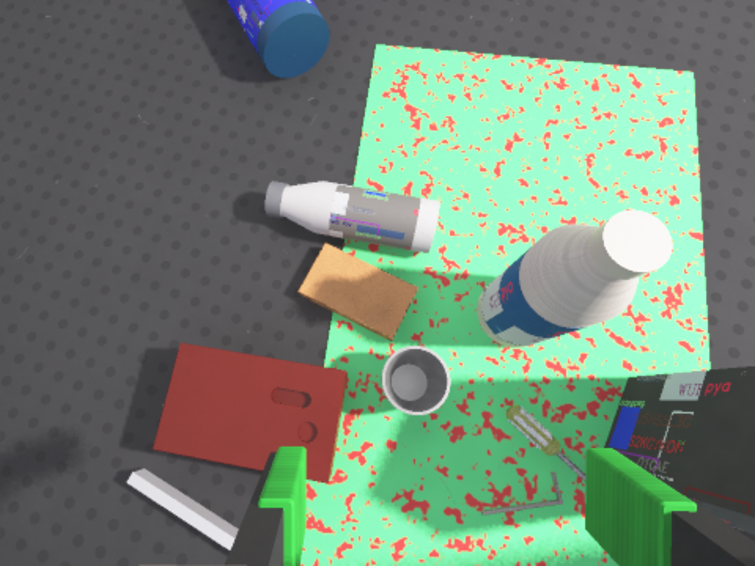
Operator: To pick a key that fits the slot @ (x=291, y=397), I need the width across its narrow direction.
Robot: 1.1 centimeters
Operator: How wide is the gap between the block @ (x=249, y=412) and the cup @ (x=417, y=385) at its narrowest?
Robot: 2.6 centimeters
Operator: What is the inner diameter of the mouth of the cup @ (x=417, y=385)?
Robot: 4.3 centimeters
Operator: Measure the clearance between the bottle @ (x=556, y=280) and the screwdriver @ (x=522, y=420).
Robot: 4.5 centimeters
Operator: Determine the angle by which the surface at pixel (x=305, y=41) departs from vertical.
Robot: 0 degrees
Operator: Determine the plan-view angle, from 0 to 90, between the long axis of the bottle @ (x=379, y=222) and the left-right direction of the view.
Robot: 11 degrees
